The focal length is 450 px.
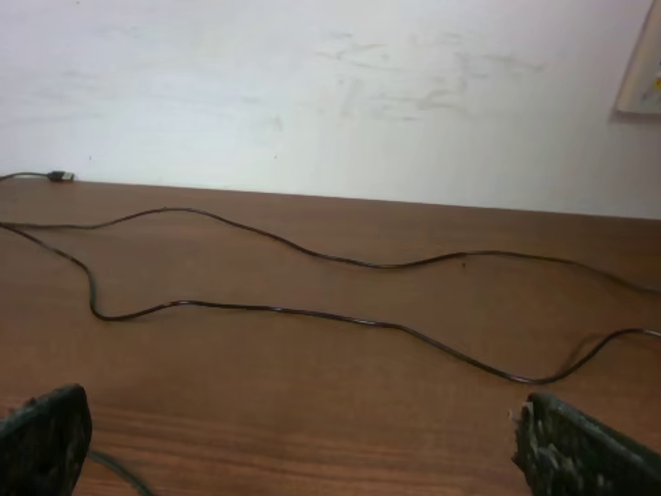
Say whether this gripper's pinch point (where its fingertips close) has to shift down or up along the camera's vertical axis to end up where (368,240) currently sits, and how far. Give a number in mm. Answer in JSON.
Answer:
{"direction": "up", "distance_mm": 43}

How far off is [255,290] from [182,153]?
28.1 cm

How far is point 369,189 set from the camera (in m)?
0.625

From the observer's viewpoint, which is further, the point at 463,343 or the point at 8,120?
the point at 8,120

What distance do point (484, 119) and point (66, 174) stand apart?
1.894ft

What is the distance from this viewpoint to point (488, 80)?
550mm

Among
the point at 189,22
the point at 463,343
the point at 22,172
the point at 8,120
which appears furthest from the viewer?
the point at 22,172

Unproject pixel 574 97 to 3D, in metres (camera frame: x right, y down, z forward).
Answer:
(0.298, -0.185, 0.558)

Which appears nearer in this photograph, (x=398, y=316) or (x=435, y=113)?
(x=398, y=316)

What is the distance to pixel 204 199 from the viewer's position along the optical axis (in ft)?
1.953

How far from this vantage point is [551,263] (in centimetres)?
50.8

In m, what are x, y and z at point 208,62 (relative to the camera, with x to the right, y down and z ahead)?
(-0.152, -0.230, 0.545)

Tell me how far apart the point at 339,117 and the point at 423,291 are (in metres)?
0.262

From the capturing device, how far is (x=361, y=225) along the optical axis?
560 mm

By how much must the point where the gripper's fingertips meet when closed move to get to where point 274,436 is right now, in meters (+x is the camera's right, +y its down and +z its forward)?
(-0.031, 0.087, 0.192)

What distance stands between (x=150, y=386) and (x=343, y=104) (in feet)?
1.330

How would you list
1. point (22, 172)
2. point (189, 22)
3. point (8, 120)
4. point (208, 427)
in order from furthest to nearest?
point (22, 172)
point (8, 120)
point (189, 22)
point (208, 427)

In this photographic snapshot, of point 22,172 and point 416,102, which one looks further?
point 22,172

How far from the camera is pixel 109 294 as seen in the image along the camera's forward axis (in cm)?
40.3

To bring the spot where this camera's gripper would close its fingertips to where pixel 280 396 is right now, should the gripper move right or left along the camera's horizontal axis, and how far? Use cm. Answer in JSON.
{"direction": "left", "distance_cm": 3.1}

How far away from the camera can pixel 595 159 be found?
0.596m

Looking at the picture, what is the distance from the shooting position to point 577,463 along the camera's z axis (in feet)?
0.254

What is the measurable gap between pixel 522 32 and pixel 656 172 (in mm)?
268

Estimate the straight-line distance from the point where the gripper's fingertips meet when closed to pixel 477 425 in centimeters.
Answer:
25.1

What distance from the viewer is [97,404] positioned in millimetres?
296

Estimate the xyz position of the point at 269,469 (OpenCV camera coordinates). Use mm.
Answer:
(-37, 133, 267)

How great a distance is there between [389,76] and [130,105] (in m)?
0.337
